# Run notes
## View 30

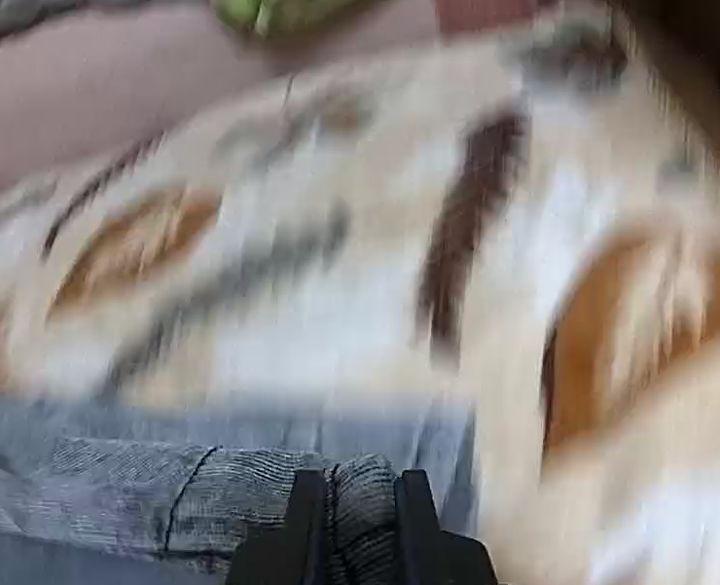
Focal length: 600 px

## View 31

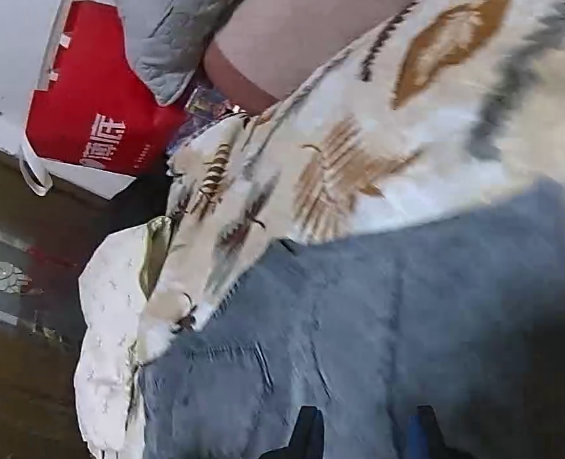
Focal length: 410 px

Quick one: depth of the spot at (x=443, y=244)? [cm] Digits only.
20.5
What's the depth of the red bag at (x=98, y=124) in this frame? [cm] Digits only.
74.7
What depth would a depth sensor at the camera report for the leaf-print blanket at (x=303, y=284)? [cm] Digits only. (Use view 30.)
36.7
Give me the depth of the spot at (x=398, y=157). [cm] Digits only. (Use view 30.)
43.5
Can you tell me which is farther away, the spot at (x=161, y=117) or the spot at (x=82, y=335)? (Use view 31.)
spot at (x=82, y=335)
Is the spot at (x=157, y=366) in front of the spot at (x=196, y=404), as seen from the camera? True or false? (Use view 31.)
False
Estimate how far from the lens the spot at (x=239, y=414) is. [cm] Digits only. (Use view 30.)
30.7
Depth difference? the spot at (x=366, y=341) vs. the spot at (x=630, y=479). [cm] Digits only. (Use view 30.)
9.3
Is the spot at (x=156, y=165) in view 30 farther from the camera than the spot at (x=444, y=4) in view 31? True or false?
True
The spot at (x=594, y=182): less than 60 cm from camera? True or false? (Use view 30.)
True
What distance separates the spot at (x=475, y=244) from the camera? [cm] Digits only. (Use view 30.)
35.6
